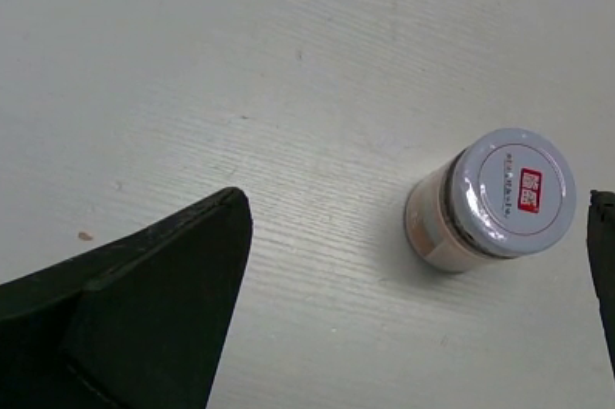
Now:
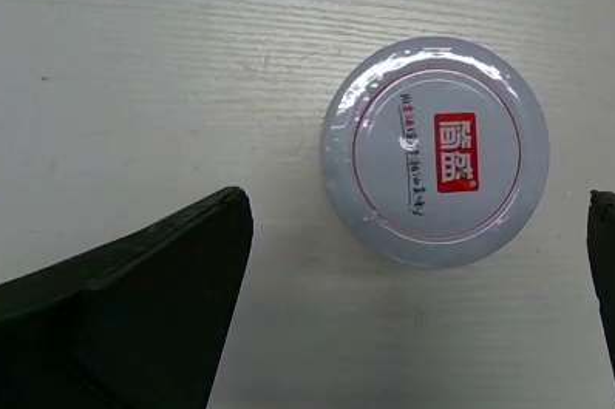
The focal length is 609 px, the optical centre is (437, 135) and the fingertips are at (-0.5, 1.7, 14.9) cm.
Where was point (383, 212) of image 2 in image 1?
[488, 210]
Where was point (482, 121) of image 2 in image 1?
[545, 178]
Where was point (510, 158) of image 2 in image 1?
[556, 202]
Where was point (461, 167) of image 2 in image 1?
[531, 199]
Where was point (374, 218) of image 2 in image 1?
[482, 213]
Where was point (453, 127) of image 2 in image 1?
[530, 177]
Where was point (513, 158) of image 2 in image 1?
[557, 202]
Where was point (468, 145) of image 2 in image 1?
[536, 188]
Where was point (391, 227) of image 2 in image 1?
[490, 220]
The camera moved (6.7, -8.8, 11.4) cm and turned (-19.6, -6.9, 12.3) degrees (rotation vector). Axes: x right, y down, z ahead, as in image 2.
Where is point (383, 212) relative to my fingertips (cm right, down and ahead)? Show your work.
In image 1: (488, 210)
Lens distortion: small
Corrected for the turn = (488, 210) rotated by (19.6, 6.9, -12.3) degrees = (557, -22)
Parallax in y = -22 - 212 = -234 px
Pixels from centre = -22 - 135 = -157 px
Depth = (focal length · move down - pixels from centre · move ahead) / parallax = (609 · (-8.8) - (-157) · 11.4) / (-234) = (-5359.2 - (-1789.8)) / (-234) = -3569.4 / (-234) = 15.3 cm
Right of the camera = (x - centre x) · depth / focal length = (383 - 437) · 15.3 / 609 = -1.4 cm
Down from the camera = (y - centre y) · depth / focal length = (212 - 135) · 15.3 / 609 = 1.9 cm
From the fingertips = (right, down, depth) - fingertips = (-1.4, 1.9, 15.3) - (-0.5, 1.7, 14.9) = (-0.9, 0.2, 0.4) cm
Is that point where the fingertips would close? yes
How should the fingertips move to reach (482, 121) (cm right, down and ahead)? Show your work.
In image 1: (545, 178)
Lens distortion: small
Corrected for the turn = (545, 178) rotated by (19.6, 6.9, -12.3) degrees = (613, -70)
Parallax in y = -70 - 121 = -191 px
Pixels from centre = -70 - 135 = -205 px
Depth = (focal length · move down - pixels from centre · move ahead) / parallax = (609 · (-8.8) - (-205) · 11.4) / (-191) = (-5359.2 - (-2337)) / (-191) = -3022.2 / (-191) = 15.8 cm
Right of the camera = (x - centre x) · depth / focal length = (482 - 437) · 15.8 / 609 = 1.2 cm
Down from the camera = (y - centre y) · depth / focal length = (121 - 135) · 15.8 / 609 = -0.4 cm
From the fingertips = (right, down, depth) - fingertips = (1.2, -0.4, 15.8) - (-0.5, 1.7, 14.9) = (1.7, -2.1, 0.9) cm
Is that point where the fingertips would close? no
